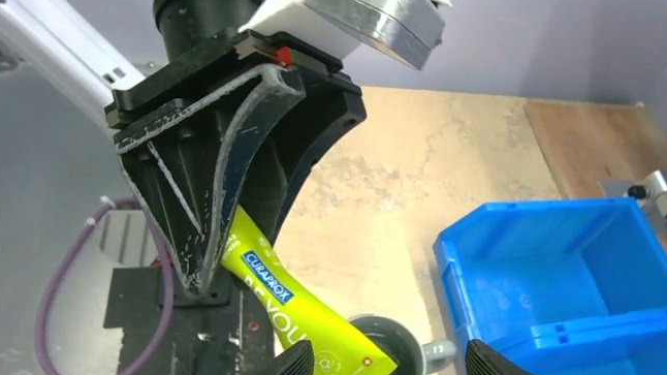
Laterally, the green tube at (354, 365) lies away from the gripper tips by 1.8 cm left.
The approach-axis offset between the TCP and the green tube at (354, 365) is 3.3 cm.
